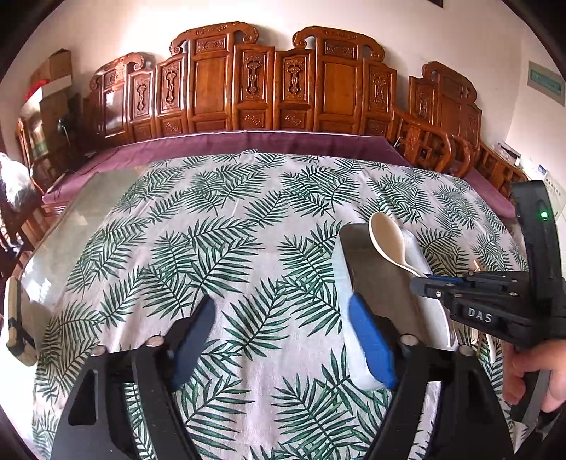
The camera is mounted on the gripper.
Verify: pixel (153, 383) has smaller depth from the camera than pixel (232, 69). Yes
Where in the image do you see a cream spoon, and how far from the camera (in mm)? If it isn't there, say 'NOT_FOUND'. (387, 240), 224 millimeters
